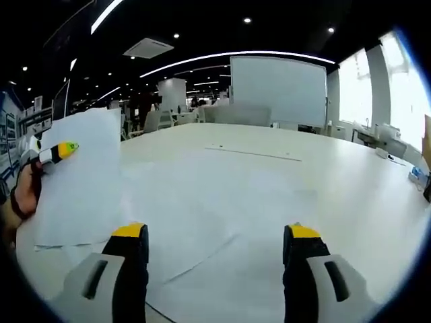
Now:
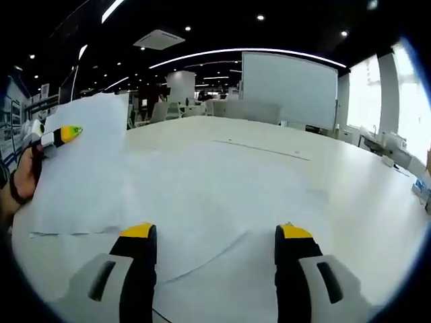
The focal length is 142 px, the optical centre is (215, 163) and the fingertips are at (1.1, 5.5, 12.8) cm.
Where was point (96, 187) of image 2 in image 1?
[95, 200]
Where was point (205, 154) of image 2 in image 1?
[197, 162]
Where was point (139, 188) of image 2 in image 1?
[135, 198]
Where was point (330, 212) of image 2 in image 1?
[326, 210]
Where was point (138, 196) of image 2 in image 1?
[134, 207]
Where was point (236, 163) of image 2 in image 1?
[227, 170]
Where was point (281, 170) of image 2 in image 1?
[271, 173]
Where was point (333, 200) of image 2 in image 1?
[328, 198]
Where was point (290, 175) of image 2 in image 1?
[281, 178]
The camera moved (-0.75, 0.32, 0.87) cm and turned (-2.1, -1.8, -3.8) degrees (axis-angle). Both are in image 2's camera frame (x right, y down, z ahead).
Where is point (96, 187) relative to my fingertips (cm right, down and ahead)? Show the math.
In image 1: (95, 200)
Lens distortion: too large to triangulate
Estimated depth: about 16.7 cm
Right of the camera: about -19.2 cm
Down from the camera: about 3.9 cm
From the fingertips = (right, down, depth) - fingertips = (-19.2, 3.9, 16.7) - (1.1, 5.5, 12.8) = (-20.3, -1.6, 3.9) cm
Would the fingertips close on that exact spot? no
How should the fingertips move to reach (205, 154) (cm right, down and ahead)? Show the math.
In image 1: (197, 162)
Lens distortion: small
Corrected for the turn = (197, 162) rotated by (2.1, 1.8, 3.8) degrees = (202, 156)
Shift in x = 202 - 205 = -3 px, too small to triangulate
Estimated depth: about 31.5 cm
Right of the camera = (x - centre x) * depth / focal length = (205 - 215) * 31.5 / 142 = -2.2 cm
Down from the camera = (y - centre y) * depth / focal length = (154 - 163) * 31.5 / 142 = -2.0 cm
From the fingertips = (right, down, depth) - fingertips = (-2.2, -2.0, 31.5) - (1.1, 5.5, 12.8) = (-3.3, -7.5, 18.7) cm
Would the fingertips close on that exact spot? no
